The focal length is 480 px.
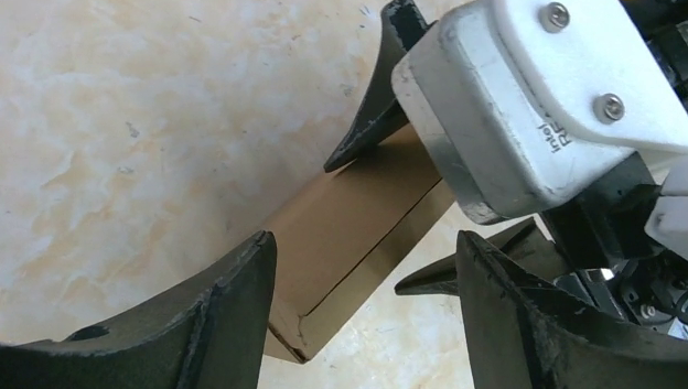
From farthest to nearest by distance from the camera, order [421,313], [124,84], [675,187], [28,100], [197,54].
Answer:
[421,313]
[197,54]
[124,84]
[28,100]
[675,187]

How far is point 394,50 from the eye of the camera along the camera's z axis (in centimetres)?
16.2

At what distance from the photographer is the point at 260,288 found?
0.13 meters

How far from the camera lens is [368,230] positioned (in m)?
0.20

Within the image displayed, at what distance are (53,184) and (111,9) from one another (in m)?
0.12

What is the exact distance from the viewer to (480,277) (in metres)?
0.12

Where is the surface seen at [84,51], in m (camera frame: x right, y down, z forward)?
(-0.156, -0.086, 0.289)

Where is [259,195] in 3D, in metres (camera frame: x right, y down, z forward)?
(-0.055, 0.001, 0.315)

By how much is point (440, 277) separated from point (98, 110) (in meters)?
0.22

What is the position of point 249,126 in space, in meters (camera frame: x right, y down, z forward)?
(-0.063, -0.046, 0.324)

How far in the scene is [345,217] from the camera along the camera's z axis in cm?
21.2

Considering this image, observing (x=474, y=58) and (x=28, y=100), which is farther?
(x=28, y=100)

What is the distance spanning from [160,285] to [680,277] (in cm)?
46.5

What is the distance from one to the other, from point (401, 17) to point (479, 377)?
0.351 feet

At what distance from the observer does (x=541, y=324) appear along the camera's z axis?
78 mm

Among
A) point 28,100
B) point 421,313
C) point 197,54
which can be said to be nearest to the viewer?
point 28,100

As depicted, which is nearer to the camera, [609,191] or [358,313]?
[609,191]

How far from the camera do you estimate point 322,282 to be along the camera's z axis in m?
0.18

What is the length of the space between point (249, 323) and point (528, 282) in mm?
66

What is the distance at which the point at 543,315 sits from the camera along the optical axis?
0.08 meters

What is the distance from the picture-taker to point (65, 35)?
287 mm

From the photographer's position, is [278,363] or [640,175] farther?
[278,363]

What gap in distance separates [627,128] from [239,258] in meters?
0.09
